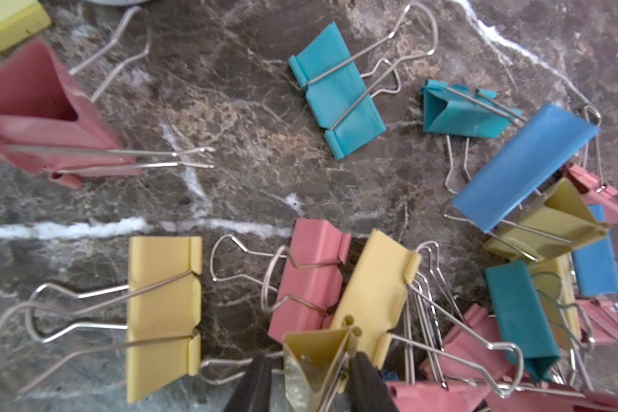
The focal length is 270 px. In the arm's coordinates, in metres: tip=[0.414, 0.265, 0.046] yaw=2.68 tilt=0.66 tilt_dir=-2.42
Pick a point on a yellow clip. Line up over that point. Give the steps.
Yellow clip: at (369, 308)
Spot straight below the gripper: (308, 369)
Gap right in the image ≈ 0.031 m
Gap up in the image ≈ 0.016 m
Image right, in the arm's axes = (cos(yaw), sin(yaw)) = (cos(2.68), sin(2.68)) = (-0.895, 0.445)
Image up, in the arm's axes = (-sin(yaw), cos(yaw)) = (-0.445, -0.895)
Move = gap right × image right + gap up × image up = 0.031 × (-0.895, 0.445) + 0.016 × (-0.445, -0.895) = (-0.035, -0.001) m
Goal = tip + move = (0.414, 0.265) + (-0.035, -0.001) = (0.379, 0.264) m
Distance to move = √((-0.035)² + (-0.001)²) = 0.035 m
Lined up to begin with (within 0.02 m)? 0.035 ≥ 0.02, so no
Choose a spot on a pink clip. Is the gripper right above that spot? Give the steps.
Pink clip: at (584, 179)
Spot straight below the gripper: (308, 369)
Gap right in the image ≈ 0.207 m
Gap up in the image ≈ 0.089 m
Image right, in the arm's axes = (cos(yaw), sin(yaw)) = (cos(2.68), sin(2.68)) = (-0.895, 0.445)
Image up, in the arm's axes = (-sin(yaw), cos(yaw)) = (-0.445, -0.895)
Move = gap right × image right + gap up × image up = 0.207 × (-0.895, 0.445) + 0.089 × (-0.445, -0.895) = (-0.225, 0.012) m
Goal = tip + move = (0.414, 0.265) + (-0.225, 0.012) = (0.189, 0.277) m
Distance to move = √((-0.225)² + 0.012²) = 0.225 m
Lined up (within 0.02 m)? 0.225 ≥ 0.02, so no
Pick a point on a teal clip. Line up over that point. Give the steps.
Teal clip: at (520, 315)
Spot straight below the gripper: (308, 369)
Gap right in the image ≈ 0.110 m
Gap up in the image ≈ 0.011 m
Image right, in the arm's axes = (cos(yaw), sin(yaw)) = (cos(2.68), sin(2.68)) = (-0.895, 0.445)
Image up, in the arm's axes = (-sin(yaw), cos(yaw)) = (-0.445, -0.895)
Move = gap right × image right + gap up × image up = 0.110 × (-0.895, 0.445) + 0.011 × (-0.445, -0.895) = (-0.103, 0.039) m
Goal = tip + move = (0.414, 0.265) + (-0.103, 0.039) = (0.311, 0.304) m
Distance to move = √((-0.103)² + 0.039²) = 0.110 m
Lined up to begin with (within 0.02 m)? 0.110 ≥ 0.02, so no
